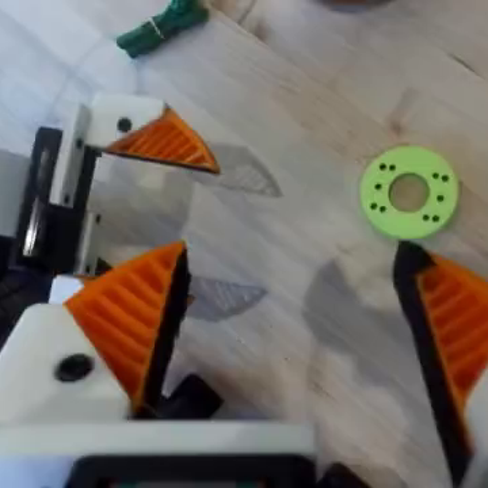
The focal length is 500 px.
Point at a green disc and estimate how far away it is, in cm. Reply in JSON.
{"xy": [408, 193], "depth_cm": 47.3}
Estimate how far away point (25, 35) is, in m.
0.564
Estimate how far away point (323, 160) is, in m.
0.493
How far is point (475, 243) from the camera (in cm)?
46.4
